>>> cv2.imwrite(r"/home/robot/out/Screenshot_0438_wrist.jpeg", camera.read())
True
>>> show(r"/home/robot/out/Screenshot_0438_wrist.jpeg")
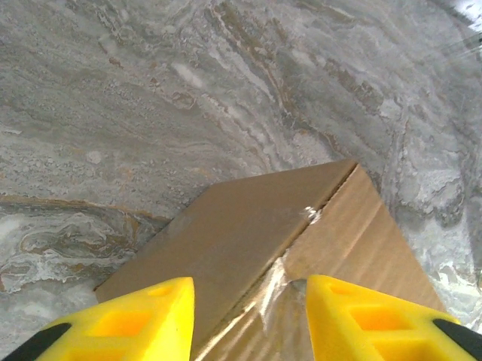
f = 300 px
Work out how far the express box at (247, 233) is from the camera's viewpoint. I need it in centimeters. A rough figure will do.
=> The depth is 14cm.
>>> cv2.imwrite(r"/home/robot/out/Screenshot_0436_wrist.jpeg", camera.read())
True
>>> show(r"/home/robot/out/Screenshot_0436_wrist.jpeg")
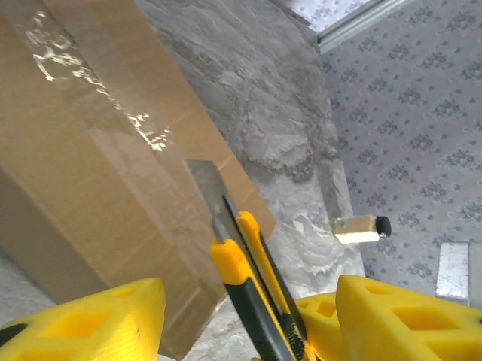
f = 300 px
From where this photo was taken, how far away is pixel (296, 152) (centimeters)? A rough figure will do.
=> Pixel (296, 152) sits about 60cm away.
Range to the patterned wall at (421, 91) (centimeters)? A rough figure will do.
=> That's 68cm.
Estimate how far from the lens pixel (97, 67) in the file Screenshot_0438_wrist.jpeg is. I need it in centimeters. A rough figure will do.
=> 24cm or so.
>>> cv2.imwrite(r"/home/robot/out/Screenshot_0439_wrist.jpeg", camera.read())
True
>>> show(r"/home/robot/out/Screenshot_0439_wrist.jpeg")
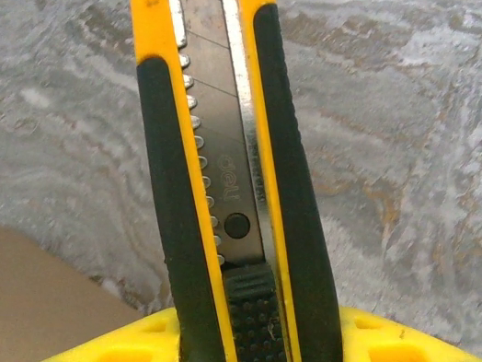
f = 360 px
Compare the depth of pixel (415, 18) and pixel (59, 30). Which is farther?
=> The more distant is pixel (59, 30).
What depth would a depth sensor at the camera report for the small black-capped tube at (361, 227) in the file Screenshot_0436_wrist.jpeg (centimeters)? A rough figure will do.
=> It's about 59cm away.
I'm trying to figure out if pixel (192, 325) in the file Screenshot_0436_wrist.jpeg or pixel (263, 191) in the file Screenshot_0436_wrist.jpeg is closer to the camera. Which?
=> Closer: pixel (192, 325) in the file Screenshot_0436_wrist.jpeg
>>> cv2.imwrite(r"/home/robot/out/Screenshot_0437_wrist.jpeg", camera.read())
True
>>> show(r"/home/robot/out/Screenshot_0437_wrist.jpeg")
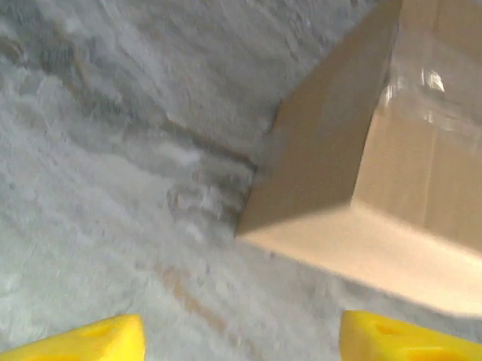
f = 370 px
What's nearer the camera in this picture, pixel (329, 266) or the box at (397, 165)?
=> The box at (397, 165) is nearer the lens.
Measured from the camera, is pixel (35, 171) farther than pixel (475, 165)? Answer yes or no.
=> yes
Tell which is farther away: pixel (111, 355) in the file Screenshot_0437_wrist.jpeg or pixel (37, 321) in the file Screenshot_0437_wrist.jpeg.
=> Pixel (37, 321) in the file Screenshot_0437_wrist.jpeg is further away.
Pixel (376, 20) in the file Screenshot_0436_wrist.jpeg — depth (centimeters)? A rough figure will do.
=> Roughly 76cm from the viewpoint.
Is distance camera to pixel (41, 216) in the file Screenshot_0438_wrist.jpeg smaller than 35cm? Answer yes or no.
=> yes
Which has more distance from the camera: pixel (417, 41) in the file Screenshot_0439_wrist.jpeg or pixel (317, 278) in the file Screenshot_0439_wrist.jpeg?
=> It would be pixel (417, 41) in the file Screenshot_0439_wrist.jpeg.
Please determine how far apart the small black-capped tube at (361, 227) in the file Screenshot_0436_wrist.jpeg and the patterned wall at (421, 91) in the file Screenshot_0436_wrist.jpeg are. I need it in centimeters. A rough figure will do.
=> About 36cm apart.
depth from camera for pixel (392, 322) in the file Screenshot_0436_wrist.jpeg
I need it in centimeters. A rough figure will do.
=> It's roughly 6cm from the lens.
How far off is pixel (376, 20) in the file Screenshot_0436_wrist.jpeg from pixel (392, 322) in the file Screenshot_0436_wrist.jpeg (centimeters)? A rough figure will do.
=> My estimate is 88cm.
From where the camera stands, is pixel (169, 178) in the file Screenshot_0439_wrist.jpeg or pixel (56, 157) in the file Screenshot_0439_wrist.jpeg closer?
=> That's pixel (169, 178) in the file Screenshot_0439_wrist.jpeg.
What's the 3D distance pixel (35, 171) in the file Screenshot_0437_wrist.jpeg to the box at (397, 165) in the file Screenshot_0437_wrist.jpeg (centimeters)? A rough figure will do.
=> I'd say 24cm.
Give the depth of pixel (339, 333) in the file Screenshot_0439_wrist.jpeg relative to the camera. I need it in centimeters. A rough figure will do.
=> Around 7cm.
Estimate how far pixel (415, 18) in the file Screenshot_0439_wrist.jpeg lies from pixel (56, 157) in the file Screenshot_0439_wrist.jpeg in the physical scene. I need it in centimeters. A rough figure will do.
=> Roughly 30cm.
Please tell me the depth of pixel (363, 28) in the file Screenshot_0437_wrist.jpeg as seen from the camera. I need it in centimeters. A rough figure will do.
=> The camera is 21cm from pixel (363, 28) in the file Screenshot_0437_wrist.jpeg.
